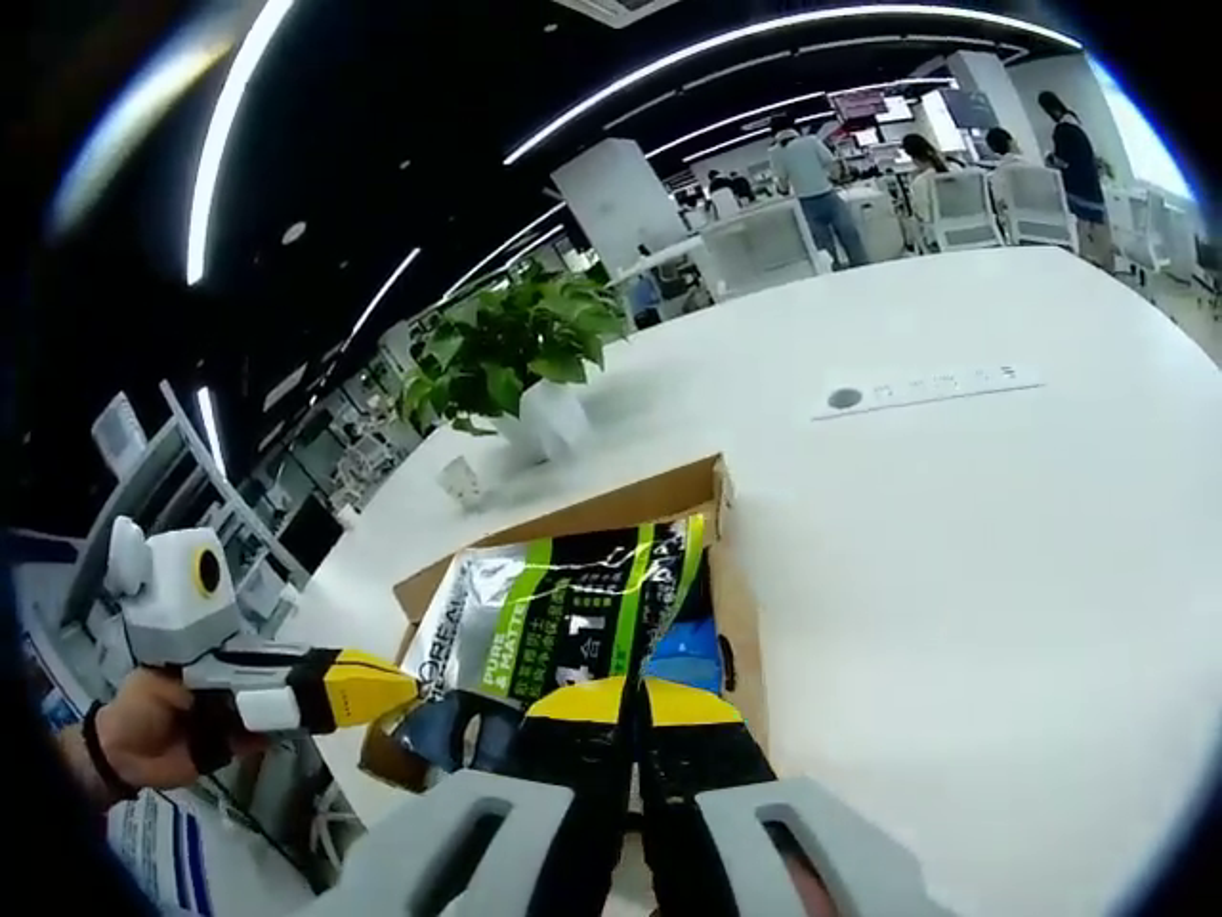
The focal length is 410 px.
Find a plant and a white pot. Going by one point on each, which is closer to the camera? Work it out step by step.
Plant: at (524, 333), depth: about 55.1 cm
White pot: at (554, 421), depth: about 64.1 cm
Comparison: 55.1 < 64.1
Closer to the camera: plant
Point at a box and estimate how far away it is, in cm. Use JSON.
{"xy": [694, 488], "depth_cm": 37.4}
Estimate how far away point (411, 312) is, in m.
5.00
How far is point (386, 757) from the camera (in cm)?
23.0
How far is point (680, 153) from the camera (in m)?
4.35
